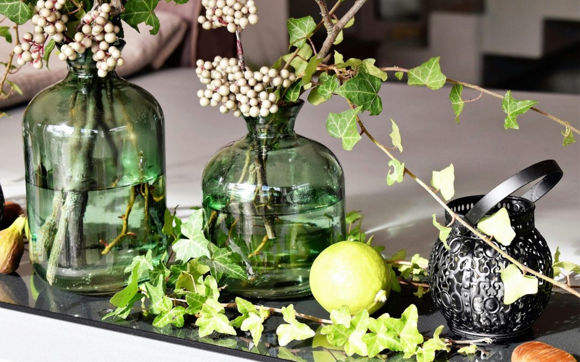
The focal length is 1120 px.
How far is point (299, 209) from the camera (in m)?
0.913
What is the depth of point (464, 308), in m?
0.832
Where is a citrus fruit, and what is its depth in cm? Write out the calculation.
Pixel: (350, 277)
Opposite edges: (310, 273), (390, 282)
Apparent size = sqrt((390 - 310)**2 + (282 - 273)**2) = 81 px
Real size ~ 6.2 cm
Depth = focal length * real size / apparent size = 1120 * 6.2 / 81 = 85.7 cm
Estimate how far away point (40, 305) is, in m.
0.937
